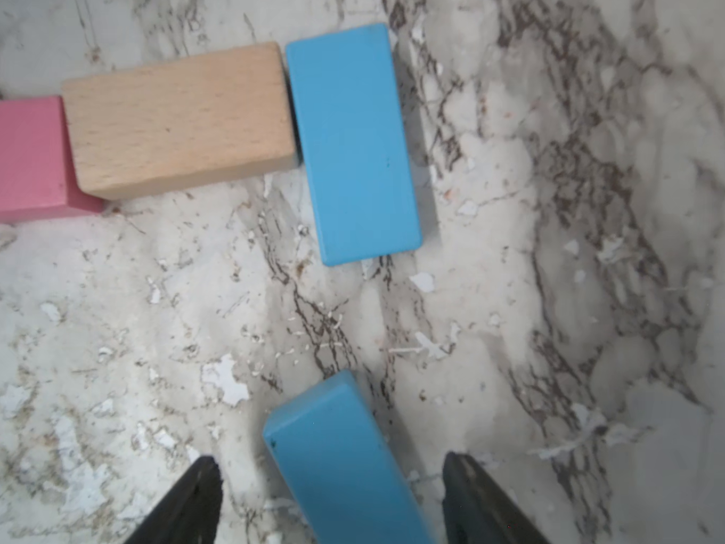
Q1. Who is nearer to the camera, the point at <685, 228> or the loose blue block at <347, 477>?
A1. loose blue block at <347, 477>

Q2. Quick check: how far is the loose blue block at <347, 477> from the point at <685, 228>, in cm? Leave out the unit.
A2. 12.6

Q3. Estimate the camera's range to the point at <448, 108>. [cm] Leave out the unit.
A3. 11.5

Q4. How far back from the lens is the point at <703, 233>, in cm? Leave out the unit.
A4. 12.5

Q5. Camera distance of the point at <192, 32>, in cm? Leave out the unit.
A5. 10.6

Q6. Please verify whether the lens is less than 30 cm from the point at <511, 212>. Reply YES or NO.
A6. YES

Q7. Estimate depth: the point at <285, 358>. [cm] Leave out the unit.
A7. 11.1

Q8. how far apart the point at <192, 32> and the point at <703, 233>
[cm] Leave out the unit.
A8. 17.0

